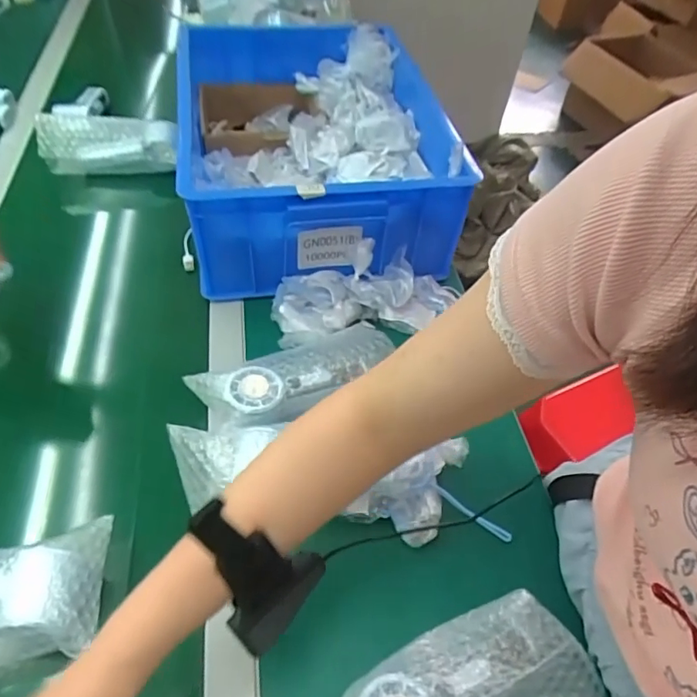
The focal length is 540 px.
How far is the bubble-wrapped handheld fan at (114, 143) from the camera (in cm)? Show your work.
Opposite edges: (37, 143), (176, 143)
Real size ≈ 21.4 cm
Apparent size = 176 - 37 = 139 px
Distance from the camera = focal length × real size / apparent size = 540 × 21.4 / 139 = 83.1 cm
